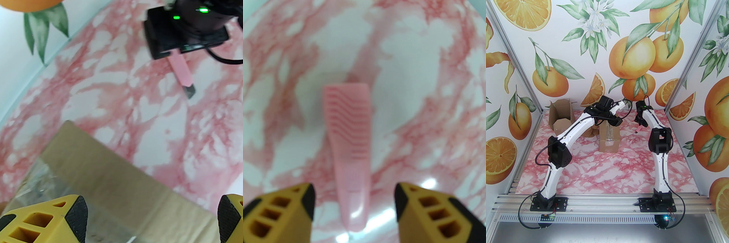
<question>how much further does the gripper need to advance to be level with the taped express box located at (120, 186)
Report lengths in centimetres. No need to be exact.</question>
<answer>4</answer>
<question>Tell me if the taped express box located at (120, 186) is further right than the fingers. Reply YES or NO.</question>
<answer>NO</answer>
